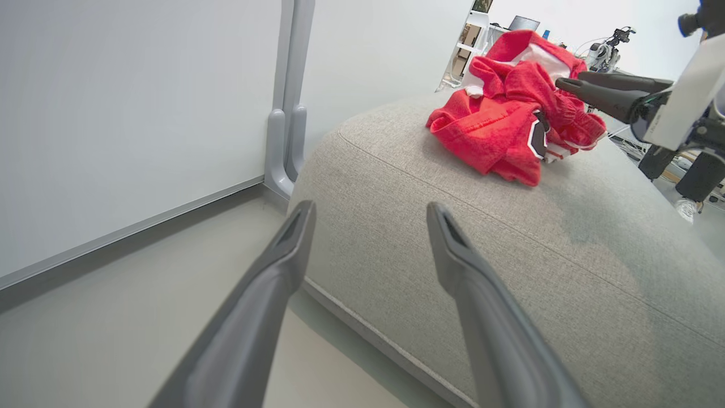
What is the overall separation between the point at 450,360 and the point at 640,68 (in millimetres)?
3688

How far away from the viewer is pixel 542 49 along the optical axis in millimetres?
304

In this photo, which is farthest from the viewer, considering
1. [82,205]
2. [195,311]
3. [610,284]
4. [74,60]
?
[195,311]

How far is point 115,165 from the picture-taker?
14.57 inches

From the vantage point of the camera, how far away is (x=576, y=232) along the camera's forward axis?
26.3 cm

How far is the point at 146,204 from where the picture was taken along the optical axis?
17.19 inches

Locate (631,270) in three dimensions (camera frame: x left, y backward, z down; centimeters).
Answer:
(-24.8, -24.3, 6.8)

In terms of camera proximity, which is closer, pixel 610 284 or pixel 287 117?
pixel 610 284

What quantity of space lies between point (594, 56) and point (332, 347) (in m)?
2.970

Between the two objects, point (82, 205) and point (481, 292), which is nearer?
point (481, 292)

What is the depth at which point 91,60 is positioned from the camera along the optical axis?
293mm

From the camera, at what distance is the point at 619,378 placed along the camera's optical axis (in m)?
0.231

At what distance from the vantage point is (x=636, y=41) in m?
2.515

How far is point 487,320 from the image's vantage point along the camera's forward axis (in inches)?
2.53

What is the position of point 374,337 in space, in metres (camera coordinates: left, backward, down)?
(-0.017, -0.381, 0.195)

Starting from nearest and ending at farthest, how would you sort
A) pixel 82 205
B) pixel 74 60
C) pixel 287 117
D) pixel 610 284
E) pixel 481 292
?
pixel 481 292 < pixel 610 284 < pixel 74 60 < pixel 82 205 < pixel 287 117

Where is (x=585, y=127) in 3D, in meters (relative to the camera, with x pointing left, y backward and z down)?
(-0.250, -0.301, -0.077)

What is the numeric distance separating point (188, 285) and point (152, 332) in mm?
87

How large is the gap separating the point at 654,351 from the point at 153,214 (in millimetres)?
656

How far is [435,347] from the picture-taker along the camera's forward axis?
1.047 ft

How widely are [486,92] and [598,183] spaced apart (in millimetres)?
187

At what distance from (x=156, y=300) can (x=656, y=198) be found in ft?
2.457
